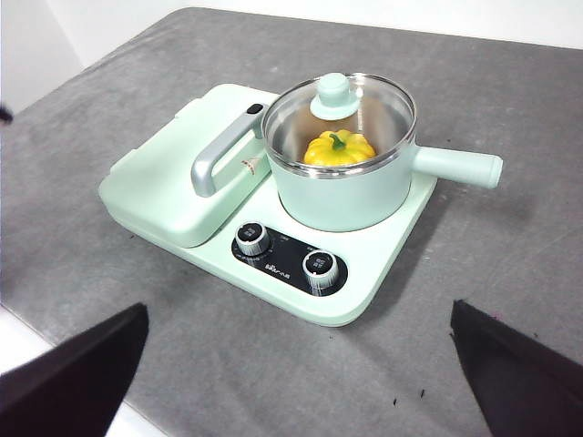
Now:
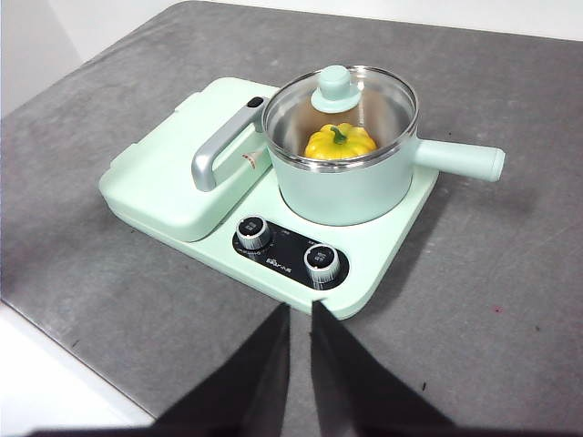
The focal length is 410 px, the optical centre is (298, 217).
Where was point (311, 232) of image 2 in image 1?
[310, 238]
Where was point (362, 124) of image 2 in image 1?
[360, 131]
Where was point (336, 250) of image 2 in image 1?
[335, 257]
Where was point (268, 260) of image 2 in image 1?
[267, 266]
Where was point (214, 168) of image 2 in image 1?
[213, 174]
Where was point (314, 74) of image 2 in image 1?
[313, 81]
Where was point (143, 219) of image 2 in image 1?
[142, 225]
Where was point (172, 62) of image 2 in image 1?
[173, 68]
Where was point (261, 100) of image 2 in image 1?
[261, 107]
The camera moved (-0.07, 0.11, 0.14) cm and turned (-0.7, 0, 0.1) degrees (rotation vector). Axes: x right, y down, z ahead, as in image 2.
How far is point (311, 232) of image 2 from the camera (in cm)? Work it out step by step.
In image 1: (310, 238)
Lens distortion: small
With the camera's turn undone = (310, 238) rotated by (0.7, 0, -0.1) degrees = (310, 233)
Shift in x = 310 - 311 = -1 px, too small to triangulate
Depth ≈ 44.0 cm
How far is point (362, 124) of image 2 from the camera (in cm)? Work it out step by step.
In image 1: (360, 131)
Lens distortion: small
With the camera's turn undone = (360, 131) rotated by (0.7, 0, -0.1) degrees = (360, 126)
Shift in x = 360 - 362 = -2 px, too small to triangulate
Depth ≈ 45.5 cm
